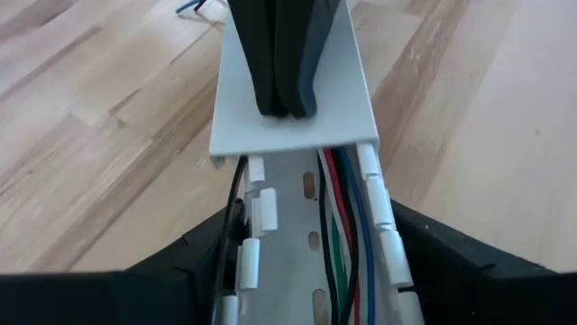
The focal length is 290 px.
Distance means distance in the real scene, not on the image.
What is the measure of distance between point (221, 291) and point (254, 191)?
0.101 feet

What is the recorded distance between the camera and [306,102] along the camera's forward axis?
0.100m

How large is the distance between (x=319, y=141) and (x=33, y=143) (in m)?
0.165

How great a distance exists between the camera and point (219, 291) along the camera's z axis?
73 millimetres

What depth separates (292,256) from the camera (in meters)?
0.125

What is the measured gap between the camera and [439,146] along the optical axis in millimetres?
127

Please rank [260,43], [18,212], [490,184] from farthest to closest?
[18,212], [490,184], [260,43]

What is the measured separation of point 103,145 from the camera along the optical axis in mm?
153

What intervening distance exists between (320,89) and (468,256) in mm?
73

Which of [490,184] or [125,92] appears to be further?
[125,92]

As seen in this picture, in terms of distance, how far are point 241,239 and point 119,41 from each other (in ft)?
0.571

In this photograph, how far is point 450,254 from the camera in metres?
0.066

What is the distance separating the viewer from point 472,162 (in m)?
0.122

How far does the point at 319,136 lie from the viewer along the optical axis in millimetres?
99

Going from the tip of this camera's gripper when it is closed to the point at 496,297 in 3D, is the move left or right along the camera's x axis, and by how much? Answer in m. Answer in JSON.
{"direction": "right", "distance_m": 0.028}

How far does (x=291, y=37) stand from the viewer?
0.089 meters

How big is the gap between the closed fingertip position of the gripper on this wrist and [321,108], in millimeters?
39

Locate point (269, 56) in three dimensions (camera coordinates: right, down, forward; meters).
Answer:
(-0.007, -0.035, 0.095)

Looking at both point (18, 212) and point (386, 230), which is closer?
point (386, 230)

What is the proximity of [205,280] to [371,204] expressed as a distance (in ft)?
0.167

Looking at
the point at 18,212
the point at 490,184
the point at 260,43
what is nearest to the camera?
the point at 260,43

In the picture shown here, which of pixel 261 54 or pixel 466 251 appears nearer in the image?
pixel 466 251

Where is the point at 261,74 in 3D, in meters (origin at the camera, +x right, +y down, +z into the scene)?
(-0.010, -0.030, 0.099)

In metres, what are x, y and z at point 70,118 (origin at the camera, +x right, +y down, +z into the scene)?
(-0.126, -0.026, 0.165)

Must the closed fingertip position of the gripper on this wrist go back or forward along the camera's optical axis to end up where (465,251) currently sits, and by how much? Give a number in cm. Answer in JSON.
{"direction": "back", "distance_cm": 4.3}

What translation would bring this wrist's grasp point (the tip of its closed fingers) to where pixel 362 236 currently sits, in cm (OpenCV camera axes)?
(1.8, 0.9, 0.3)

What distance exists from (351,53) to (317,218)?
7.2 centimetres
